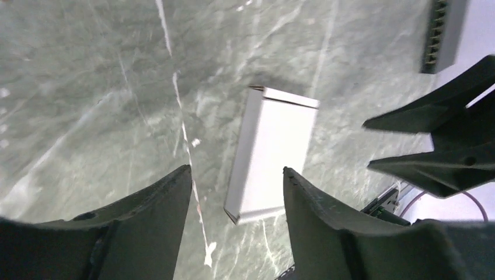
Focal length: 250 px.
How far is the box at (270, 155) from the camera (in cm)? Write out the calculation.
Physical span ~ 13.5 cm
Endpoints: (255, 220), (285, 92)
Span in the image = sqrt((285 - 255)**2 + (220 - 92)**2) = 131 px
Depth = focal length * physical span / span in the image = 250 * 13.5 / 131 = 25.8 cm
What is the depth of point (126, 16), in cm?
16.6
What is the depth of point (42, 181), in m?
0.16
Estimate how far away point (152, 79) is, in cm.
18.8
